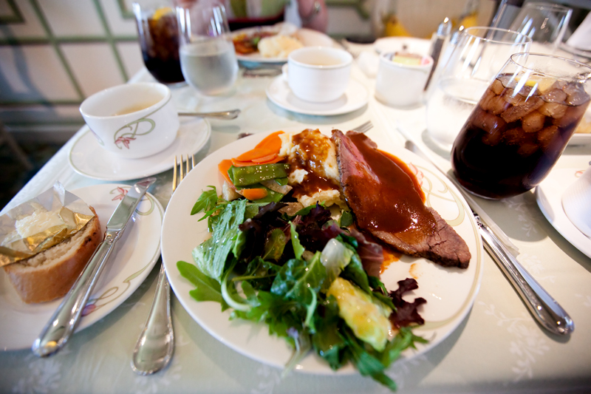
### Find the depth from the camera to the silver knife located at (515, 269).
23.8 cm

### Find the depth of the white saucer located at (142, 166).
32.7 cm

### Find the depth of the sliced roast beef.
27.7 cm

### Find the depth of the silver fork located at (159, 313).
21.2 cm

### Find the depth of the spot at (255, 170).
29.3 cm

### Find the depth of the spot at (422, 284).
22.0 cm

